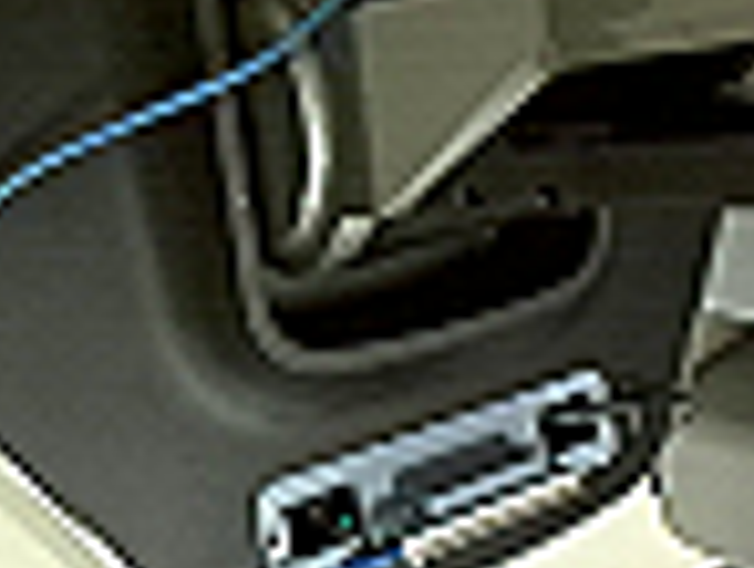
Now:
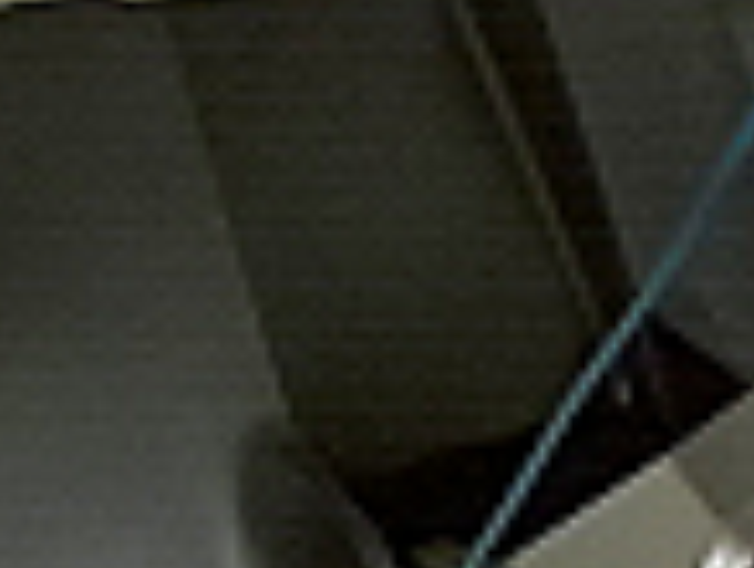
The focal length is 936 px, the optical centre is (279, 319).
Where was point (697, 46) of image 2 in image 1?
out of view
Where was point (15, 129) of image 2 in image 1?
out of view
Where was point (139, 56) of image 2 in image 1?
out of view
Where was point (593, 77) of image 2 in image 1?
out of view
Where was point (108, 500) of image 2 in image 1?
out of view
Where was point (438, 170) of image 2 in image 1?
out of view
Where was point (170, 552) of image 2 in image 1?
out of view
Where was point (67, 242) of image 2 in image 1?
out of view
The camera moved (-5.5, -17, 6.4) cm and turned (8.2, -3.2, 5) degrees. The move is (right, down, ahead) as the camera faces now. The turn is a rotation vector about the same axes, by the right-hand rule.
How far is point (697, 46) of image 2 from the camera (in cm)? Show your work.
Match in image 1: out of view, so can't triangulate
Depth by eye ≈ 48.9 cm
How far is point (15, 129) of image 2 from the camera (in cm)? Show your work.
Match in image 1: out of view, so can't triangulate
Depth by eye ≈ 35.0 cm
